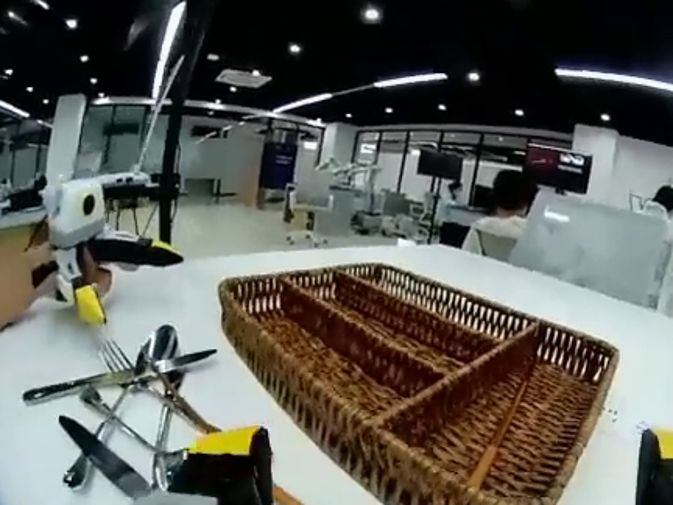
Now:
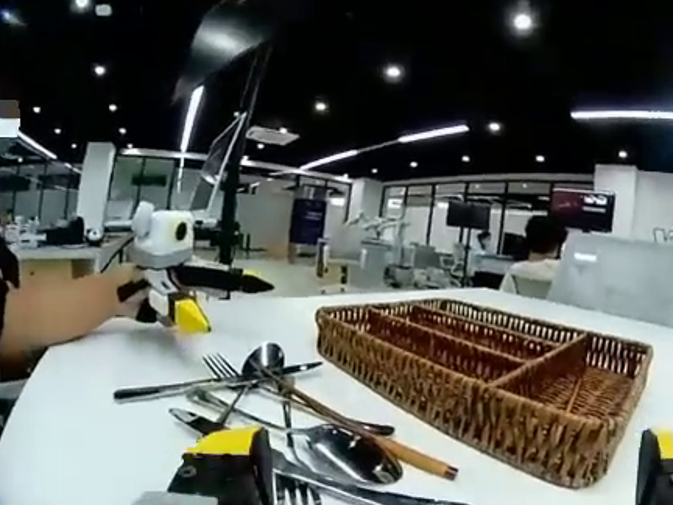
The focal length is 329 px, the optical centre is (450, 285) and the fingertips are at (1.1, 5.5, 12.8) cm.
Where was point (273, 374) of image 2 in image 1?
[158, 370]
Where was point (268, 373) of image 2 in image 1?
[155, 368]
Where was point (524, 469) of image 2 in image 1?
out of view
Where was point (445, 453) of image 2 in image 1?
[322, 494]
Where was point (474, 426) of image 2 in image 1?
[362, 462]
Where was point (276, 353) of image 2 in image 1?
[166, 341]
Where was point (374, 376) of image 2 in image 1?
[265, 373]
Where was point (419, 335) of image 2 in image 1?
[330, 318]
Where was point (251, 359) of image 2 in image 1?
[144, 349]
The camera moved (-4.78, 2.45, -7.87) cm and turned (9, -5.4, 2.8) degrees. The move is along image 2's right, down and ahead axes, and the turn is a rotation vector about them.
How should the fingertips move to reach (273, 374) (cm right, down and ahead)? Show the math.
Match in image 1: (158, 370)
Lens distortion: too large to triangulate
Depth ~ 26.9 cm
Right of the camera ~ -16.6 cm
Down from the camera ~ 8.4 cm
Offset = (right, down, depth) - fingertips = (-16.6, 8.4, 26.9) - (1.1, 5.5, 12.8) = (-17.7, 2.9, 14.1) cm
If I closed now, would that point be between the fingertips? no
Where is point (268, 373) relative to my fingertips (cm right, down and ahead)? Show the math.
Match in image 1: (155, 368)
Lens distortion: too large to triangulate
Depth ~ 26.9 cm
Right of the camera ~ -17.2 cm
Down from the camera ~ 8.3 cm
Offset = (right, down, depth) - fingertips = (-17.2, 8.3, 26.9) - (1.1, 5.5, 12.8) = (-18.3, 2.8, 14.1) cm
If I closed now, would that point be between the fingertips? no
